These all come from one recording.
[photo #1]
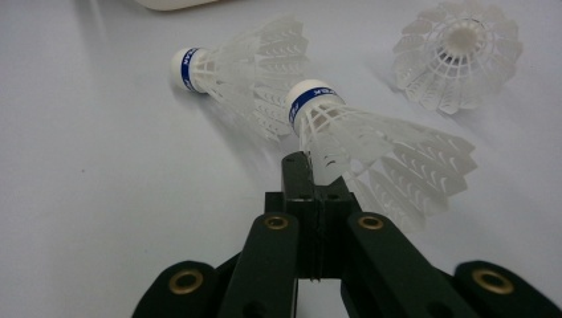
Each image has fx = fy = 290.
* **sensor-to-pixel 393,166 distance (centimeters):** 12
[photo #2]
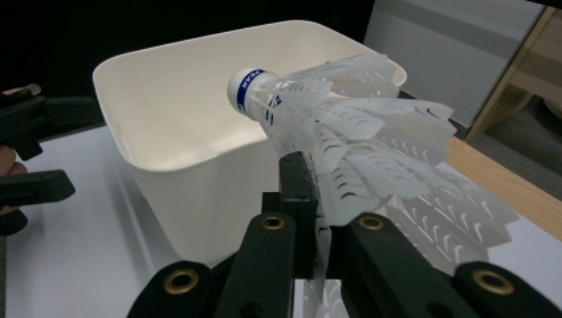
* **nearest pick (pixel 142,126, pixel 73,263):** pixel 73,263
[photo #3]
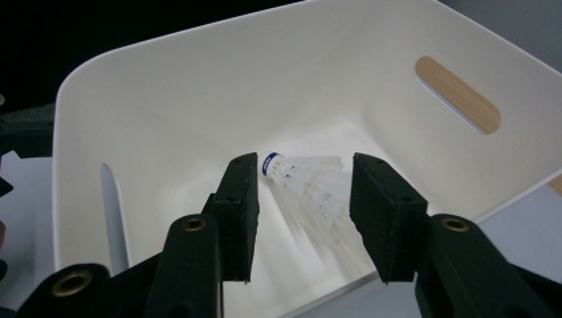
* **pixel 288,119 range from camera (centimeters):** 29
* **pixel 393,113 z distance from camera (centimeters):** 29
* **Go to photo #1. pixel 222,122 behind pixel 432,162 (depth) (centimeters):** 6
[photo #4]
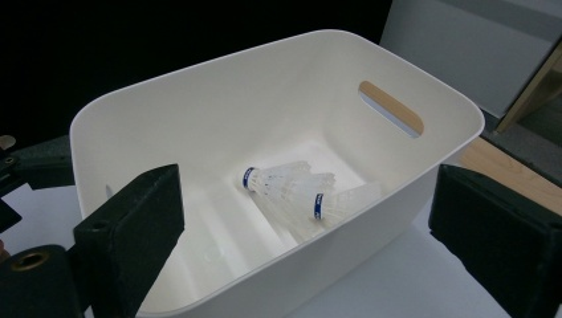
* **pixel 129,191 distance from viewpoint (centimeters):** 7
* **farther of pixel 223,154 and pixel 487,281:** pixel 223,154
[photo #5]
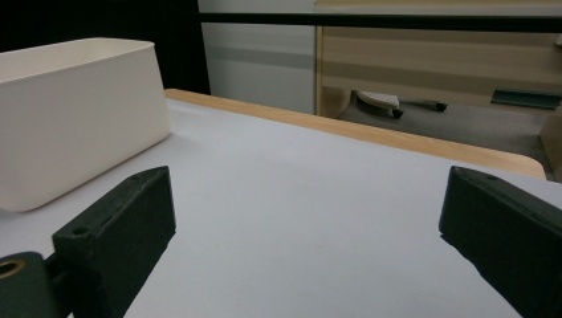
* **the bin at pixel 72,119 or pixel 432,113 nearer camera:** bin at pixel 72,119
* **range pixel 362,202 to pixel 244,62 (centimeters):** 149
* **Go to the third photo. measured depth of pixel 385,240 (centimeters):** 8
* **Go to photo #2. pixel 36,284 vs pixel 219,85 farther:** pixel 219,85
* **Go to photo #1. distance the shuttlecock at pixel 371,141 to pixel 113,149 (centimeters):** 14
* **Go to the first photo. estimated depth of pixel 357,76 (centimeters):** 20
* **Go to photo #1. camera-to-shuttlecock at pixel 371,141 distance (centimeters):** 10
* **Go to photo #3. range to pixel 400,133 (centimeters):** 29
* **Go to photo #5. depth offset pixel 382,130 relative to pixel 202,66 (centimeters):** -106
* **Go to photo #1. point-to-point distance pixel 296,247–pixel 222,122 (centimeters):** 12
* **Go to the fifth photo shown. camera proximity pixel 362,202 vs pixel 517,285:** pixel 517,285
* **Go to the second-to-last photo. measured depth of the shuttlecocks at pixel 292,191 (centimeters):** 28
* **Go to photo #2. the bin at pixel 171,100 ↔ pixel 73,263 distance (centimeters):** 19
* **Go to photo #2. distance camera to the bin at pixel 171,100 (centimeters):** 33
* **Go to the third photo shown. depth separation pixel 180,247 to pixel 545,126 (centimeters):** 11
